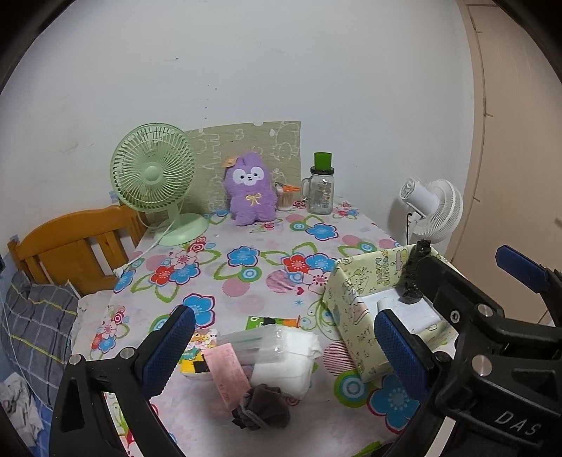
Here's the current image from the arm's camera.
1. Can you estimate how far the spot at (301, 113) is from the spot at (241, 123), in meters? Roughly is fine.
0.20m.
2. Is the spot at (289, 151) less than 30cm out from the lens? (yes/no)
No.
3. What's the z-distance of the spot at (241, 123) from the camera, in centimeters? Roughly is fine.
58cm.
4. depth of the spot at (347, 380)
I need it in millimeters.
236mm.
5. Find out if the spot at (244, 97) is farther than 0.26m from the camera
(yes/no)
Yes.
